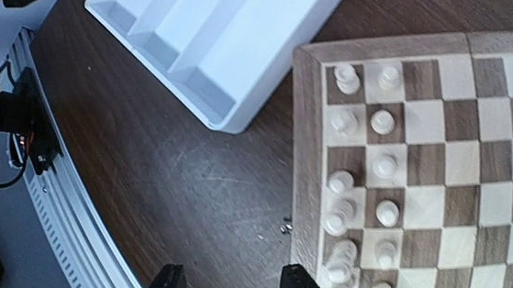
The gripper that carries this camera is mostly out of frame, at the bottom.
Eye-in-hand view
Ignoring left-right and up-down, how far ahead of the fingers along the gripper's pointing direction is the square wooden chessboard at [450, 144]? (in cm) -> 9.5 centimeters
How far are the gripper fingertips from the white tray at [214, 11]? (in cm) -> 24.4 centimeters
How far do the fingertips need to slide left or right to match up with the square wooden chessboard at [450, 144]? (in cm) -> right: 15.5 centimeters
